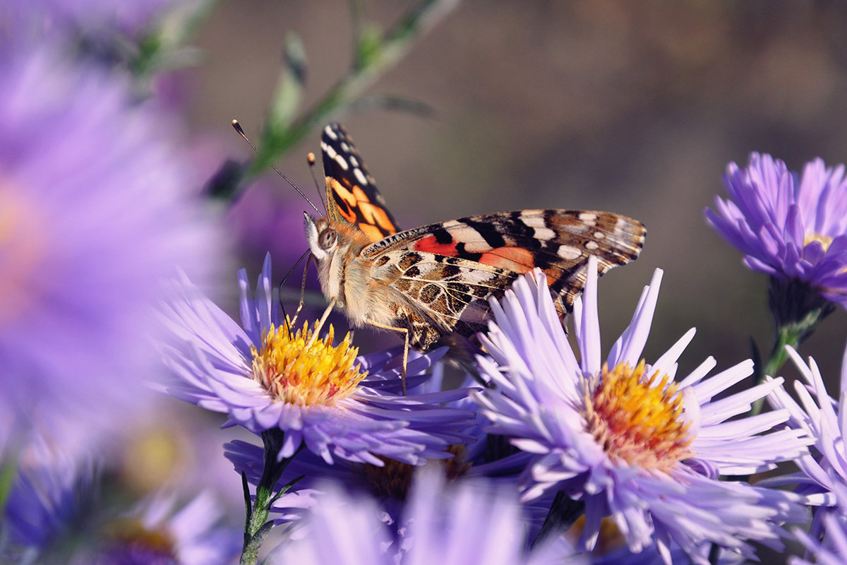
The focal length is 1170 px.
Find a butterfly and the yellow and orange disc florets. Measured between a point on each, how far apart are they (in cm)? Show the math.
Butterfly: pixel (447, 255), depth ≈ 13.6 cm
Yellow and orange disc florets: pixel (305, 366), depth ≈ 11.8 cm
Offset in the image plane ≈ 1.9 cm
Depth offset = 13.6 − 11.8 = 1.8 cm
Distance = √(offset in the image plane² + depth offset²) = √(1.9² + 1.8²) = 2.6 cm
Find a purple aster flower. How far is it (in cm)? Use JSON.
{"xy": [303, 382], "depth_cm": 11.7}
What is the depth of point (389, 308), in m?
0.135
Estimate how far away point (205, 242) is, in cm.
7.8
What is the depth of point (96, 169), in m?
0.076
